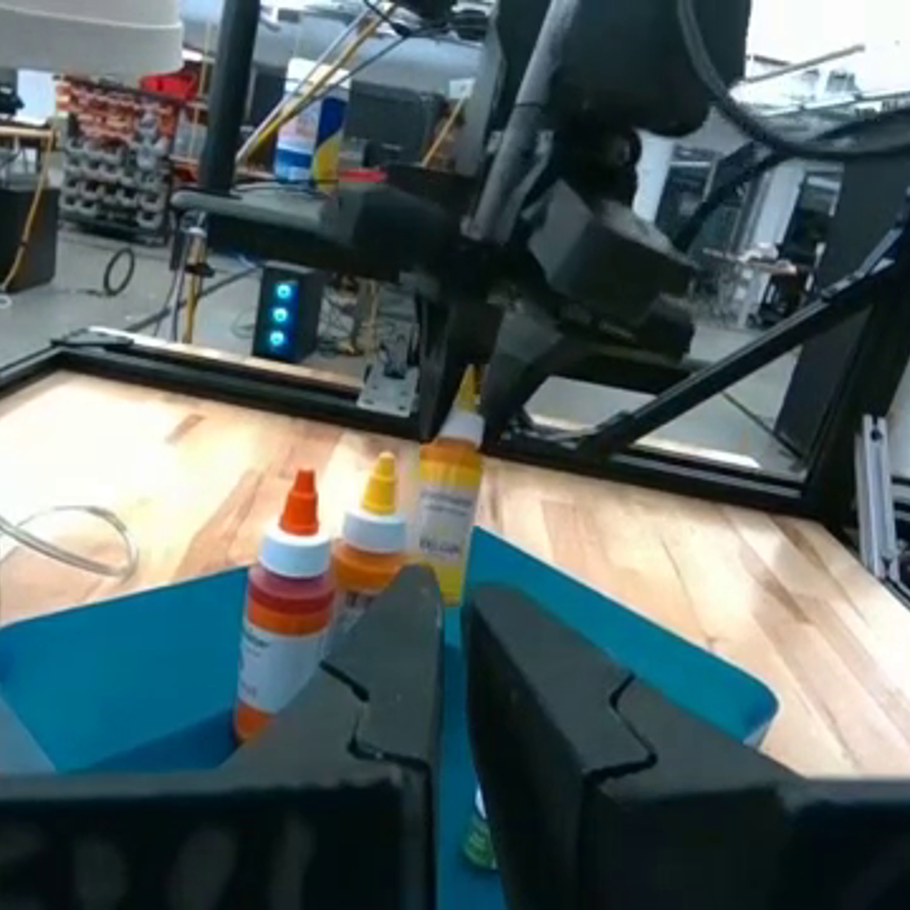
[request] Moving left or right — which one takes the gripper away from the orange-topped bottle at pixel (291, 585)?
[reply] right
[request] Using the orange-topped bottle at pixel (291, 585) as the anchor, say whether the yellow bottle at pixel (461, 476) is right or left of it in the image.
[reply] right
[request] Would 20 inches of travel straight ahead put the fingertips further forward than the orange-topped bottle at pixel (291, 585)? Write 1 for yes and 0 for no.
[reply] 1
